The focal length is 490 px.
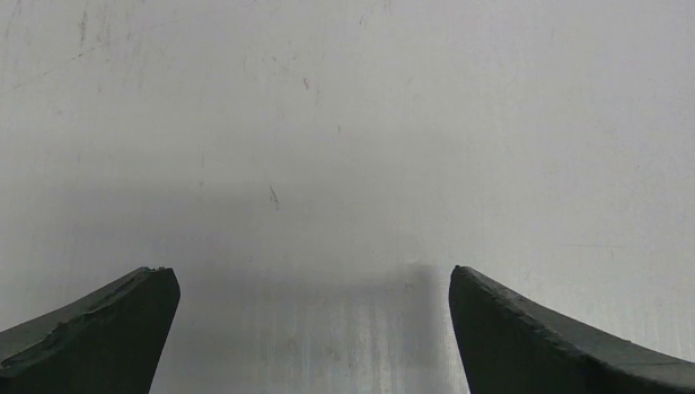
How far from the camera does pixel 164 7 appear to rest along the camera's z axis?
21.7cm

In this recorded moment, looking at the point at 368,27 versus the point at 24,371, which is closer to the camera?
the point at 24,371

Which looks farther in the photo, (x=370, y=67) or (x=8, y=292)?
(x=370, y=67)

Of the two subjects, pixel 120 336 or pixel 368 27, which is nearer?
pixel 120 336

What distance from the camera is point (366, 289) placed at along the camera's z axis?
7.14 inches

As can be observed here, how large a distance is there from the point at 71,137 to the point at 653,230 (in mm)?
237

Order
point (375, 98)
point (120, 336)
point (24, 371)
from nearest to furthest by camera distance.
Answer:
point (24, 371)
point (120, 336)
point (375, 98)

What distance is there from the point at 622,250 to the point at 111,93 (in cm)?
21.6

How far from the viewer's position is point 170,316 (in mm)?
146

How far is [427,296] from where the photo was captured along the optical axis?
183 mm

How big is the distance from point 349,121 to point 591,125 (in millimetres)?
104

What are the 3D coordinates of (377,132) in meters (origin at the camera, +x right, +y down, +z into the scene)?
(0.012, -0.026, 0.204)

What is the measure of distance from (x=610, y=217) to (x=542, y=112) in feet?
0.169

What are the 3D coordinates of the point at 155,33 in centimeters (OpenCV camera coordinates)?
(-8.5, -7.2, 21.2)

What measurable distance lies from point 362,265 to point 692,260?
13.0cm

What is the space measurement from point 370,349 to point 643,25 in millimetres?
195

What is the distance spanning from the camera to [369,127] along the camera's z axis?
0.205m

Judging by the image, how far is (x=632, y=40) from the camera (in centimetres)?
23.3

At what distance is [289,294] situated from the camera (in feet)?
0.583

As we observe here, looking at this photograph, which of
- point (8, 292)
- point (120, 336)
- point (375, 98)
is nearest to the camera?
point (120, 336)

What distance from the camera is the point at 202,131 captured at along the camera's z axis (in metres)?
0.198

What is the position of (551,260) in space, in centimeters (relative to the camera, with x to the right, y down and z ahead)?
(7.8, 2.4, 19.3)

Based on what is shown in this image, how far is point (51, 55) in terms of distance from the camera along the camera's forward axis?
204mm
